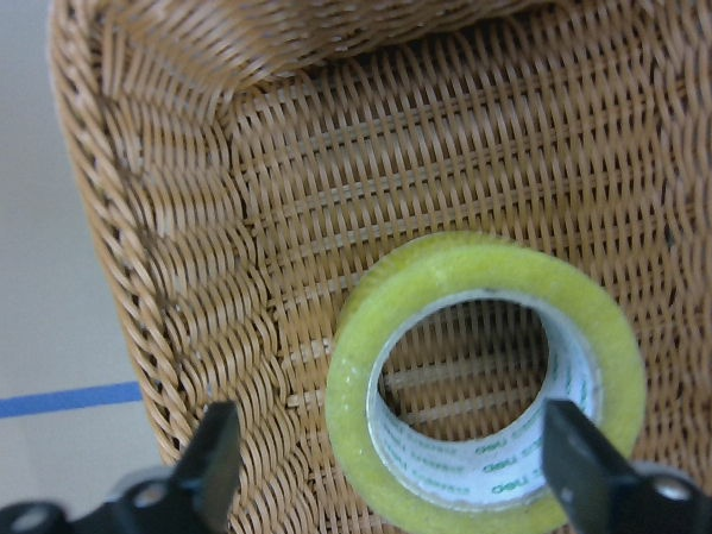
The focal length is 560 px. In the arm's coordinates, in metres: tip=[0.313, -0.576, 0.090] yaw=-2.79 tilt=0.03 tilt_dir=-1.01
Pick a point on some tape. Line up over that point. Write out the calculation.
Tape: at (472, 492)
Spot straight below the gripper: (387, 383)
Offset right in the picture ≈ 0.031 m
Offset up in the picture ≈ -0.048 m
Picture right, in the arm's axes = (cos(yaw), sin(yaw)) = (cos(-2.79), sin(-2.79)) = (-0.939, -0.344)
Picture up, in the arm's axes = (-sin(yaw), cos(yaw)) = (0.344, -0.939)
Move = offset right * picture right + offset up * picture up = 0.031 * (-0.939, -0.344) + (-0.048) * (0.344, -0.939) = (-0.046, 0.034) m
New position = tip + move = (0.313, -0.576) + (-0.046, 0.034) = (0.267, -0.542) m
Distance to move = sqrt((-0.046)^2 + 0.034^2) = 0.057 m
Lined up already (within 0.02 m)? 0.057 >= 0.02, so no
